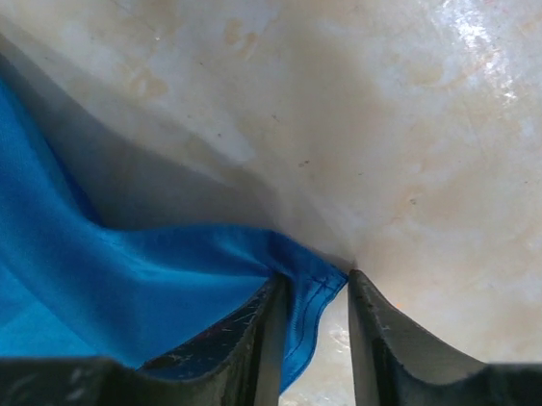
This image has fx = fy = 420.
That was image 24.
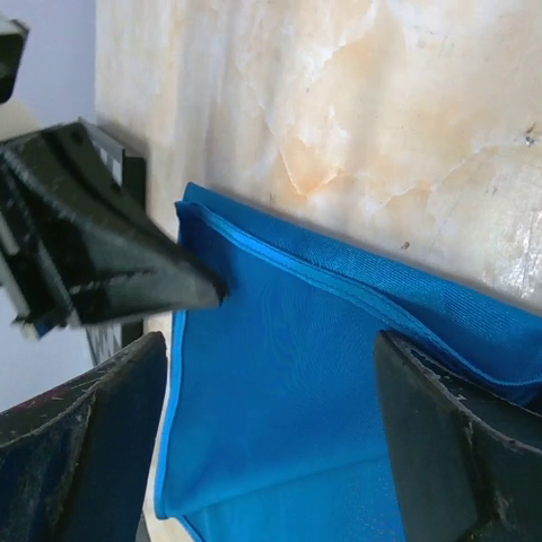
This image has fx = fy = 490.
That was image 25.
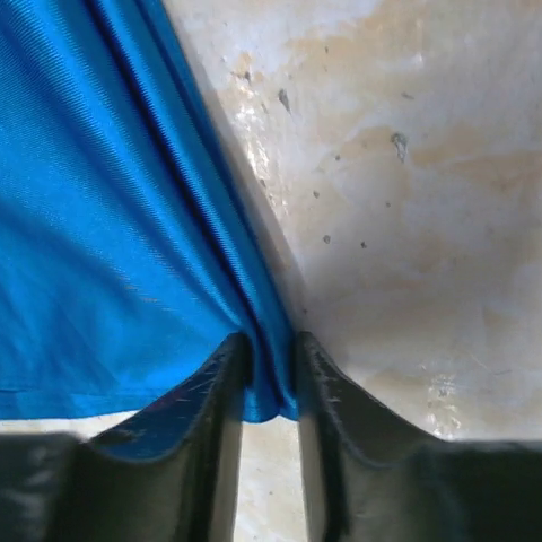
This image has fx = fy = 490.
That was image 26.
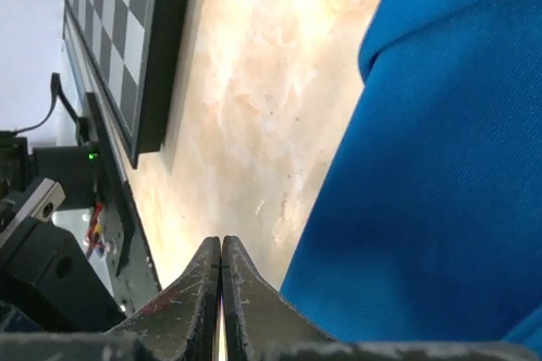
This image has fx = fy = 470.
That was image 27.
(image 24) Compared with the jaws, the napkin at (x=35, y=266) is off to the left.
